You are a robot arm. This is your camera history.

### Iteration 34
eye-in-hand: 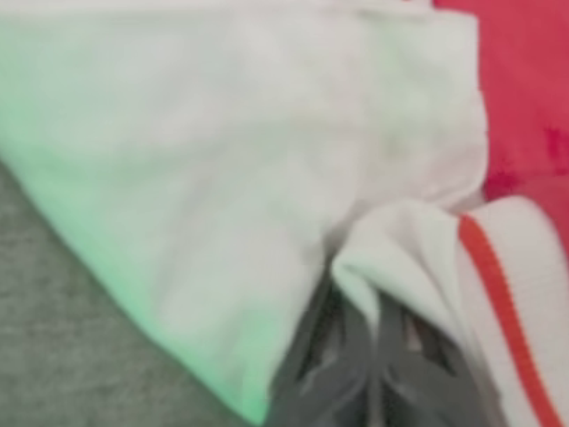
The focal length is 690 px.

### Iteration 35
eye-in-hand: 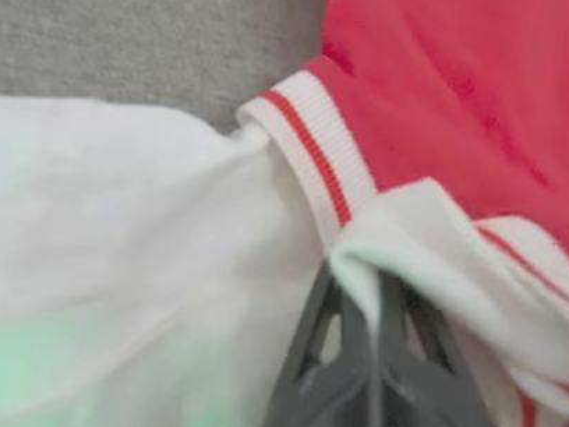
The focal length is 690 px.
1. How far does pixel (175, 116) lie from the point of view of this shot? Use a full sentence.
Pixel (175, 116) sits 127 mm from the camera.
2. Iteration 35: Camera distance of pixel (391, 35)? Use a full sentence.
The estimated depth of pixel (391, 35) from the camera is 165 mm.
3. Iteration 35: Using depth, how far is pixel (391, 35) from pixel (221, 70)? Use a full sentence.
Pixel (221, 70) lies at a distance from pixel (391, 35) of about 46 mm.
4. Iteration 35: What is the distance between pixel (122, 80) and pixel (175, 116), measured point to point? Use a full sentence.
The Euclidean distance from pixel (122, 80) to pixel (175, 116) measures 14 mm.
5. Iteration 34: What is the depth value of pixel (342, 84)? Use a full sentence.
Pixel (342, 84) has a depth from the camera of 94 mm.
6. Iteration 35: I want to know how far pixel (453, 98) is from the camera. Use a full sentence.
The camera sees pixel (453, 98) at a depth of 169 mm.
